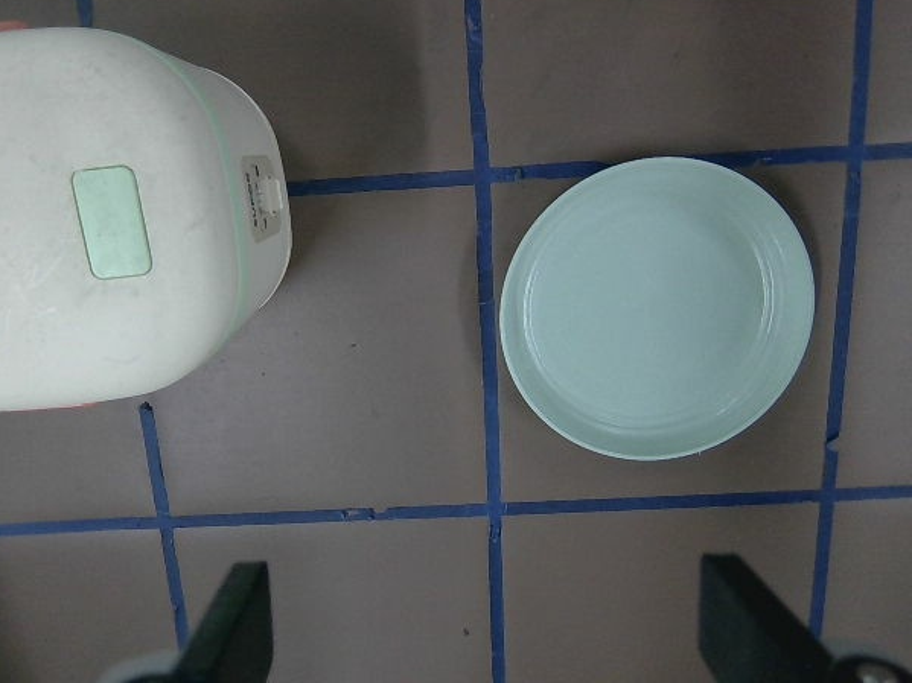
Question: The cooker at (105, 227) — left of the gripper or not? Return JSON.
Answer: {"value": true}

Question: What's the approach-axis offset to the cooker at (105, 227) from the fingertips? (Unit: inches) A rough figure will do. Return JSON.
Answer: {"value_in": 5}

